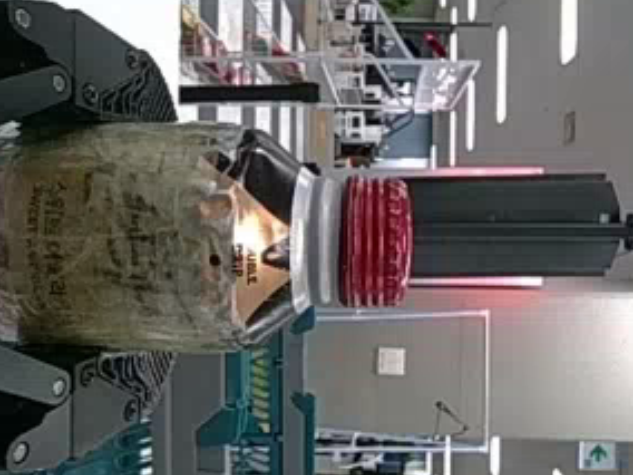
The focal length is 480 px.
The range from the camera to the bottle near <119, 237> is 12.9 centimeters.
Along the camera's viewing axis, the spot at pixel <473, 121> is 590.4 centimeters out.
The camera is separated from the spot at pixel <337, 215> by 14.2 centimeters.
